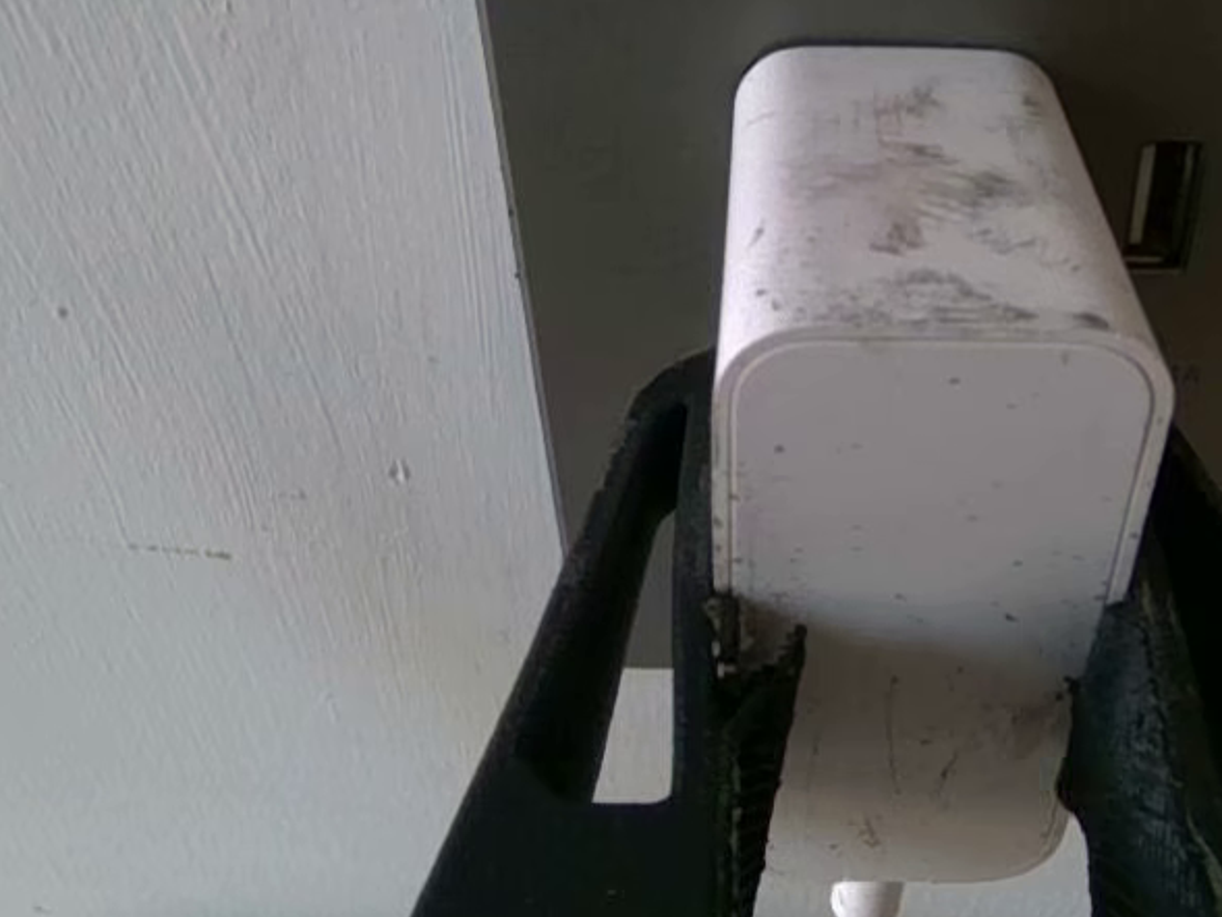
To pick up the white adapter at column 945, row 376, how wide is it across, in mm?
31 millimeters

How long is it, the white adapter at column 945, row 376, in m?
0.072 meters

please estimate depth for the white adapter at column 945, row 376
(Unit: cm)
8.8 centimeters

